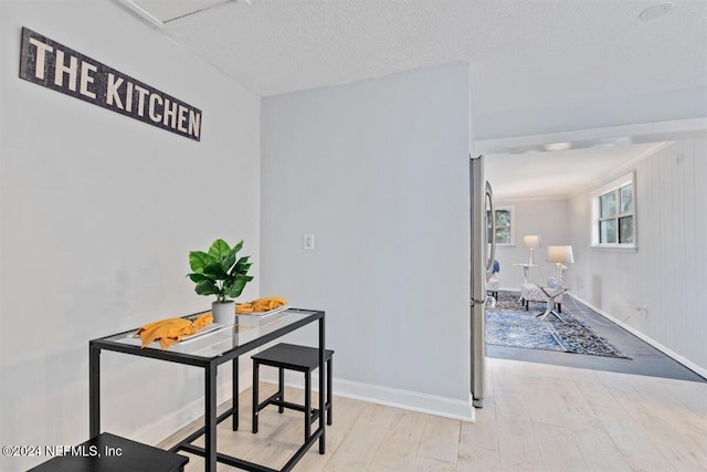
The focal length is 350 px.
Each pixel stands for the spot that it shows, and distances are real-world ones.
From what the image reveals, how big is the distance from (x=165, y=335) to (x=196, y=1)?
5.30 ft

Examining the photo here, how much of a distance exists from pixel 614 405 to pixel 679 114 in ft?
7.43

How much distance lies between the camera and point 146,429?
1.94m

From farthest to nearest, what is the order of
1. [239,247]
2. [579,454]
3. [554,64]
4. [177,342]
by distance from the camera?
1. [554,64]
2. [579,454]
3. [239,247]
4. [177,342]

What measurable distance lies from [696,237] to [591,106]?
1.76 m

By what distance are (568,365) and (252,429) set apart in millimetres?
2975

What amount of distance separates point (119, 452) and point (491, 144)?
10.7 feet

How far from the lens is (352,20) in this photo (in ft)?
6.21

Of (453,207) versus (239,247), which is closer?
(239,247)

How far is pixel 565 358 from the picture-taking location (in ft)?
11.7

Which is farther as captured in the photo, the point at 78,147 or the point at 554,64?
the point at 554,64

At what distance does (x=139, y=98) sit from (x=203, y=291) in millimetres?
1170

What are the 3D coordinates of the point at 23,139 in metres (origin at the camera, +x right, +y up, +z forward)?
(-1.36, 0.40, 1.42)

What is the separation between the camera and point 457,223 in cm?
235

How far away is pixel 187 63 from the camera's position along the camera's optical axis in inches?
87.0

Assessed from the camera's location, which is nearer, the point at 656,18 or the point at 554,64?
the point at 656,18

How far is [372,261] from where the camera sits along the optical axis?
2570 millimetres

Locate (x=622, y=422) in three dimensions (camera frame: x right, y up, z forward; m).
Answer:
(1.75, -1.21, 2.25)

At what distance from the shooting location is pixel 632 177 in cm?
476

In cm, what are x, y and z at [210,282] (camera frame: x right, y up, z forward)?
(-65, -21, 157)

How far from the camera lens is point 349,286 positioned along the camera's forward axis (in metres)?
2.64

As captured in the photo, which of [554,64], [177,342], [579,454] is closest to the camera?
[177,342]

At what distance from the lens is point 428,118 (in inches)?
95.8
